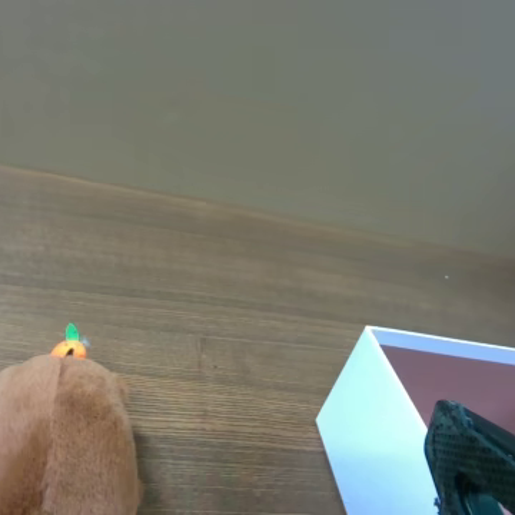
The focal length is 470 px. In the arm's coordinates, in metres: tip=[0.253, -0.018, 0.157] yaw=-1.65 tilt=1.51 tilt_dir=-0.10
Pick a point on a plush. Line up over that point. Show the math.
Plush: at (60, 471)
Spot straight below the gripper: below the image
Gap right in the image: about -0.034 m
Gap up in the image: about 0.049 m
Image right, in the arm's axes = (cos(yaw), sin(yaw)) = (cos(-1.65), sin(-1.65)) = (-0.079, -0.997)
Image up, in the arm's axes = (-sin(yaw), cos(yaw)) = (0.997, -0.079)
Move = gap right * image right + gap up * image up = -0.034 * (-0.079, -0.997) + 0.049 * (0.997, -0.079) = (0.052, 0.030) m
New position = tip + move = (0.253, -0.018) + (0.052, 0.030) = (0.305, 0.012) m
Length of the move = sqrt(0.052^2 + 0.030^2) = 0.060 m
Lined up to begin with (within 0.02 m)? 0.060 >= 0.02, so no
